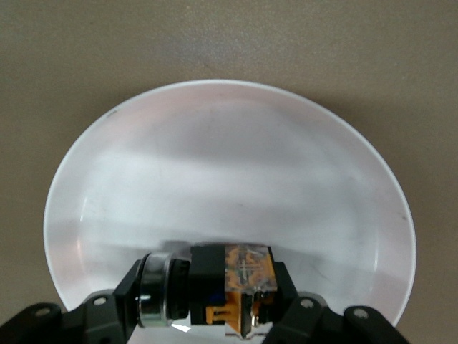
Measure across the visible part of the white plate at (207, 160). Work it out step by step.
True span ≈ 16.5 cm
Edges: (50, 190), (407, 206)
Span in the image = √((407 - 50)² + (206 - 190)²) = 357 px
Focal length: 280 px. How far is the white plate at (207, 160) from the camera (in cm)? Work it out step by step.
Depth = focal length × true span / span in the image = 280 × 16.5 / 357 = 12.9 cm
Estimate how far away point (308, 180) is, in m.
0.138
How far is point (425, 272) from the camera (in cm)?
14.9
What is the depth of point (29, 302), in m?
0.185
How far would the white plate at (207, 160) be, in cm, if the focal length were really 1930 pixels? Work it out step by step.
Depth = focal length × true span / span in the image = 1930 × 16.5 / 357 = 89.2 cm
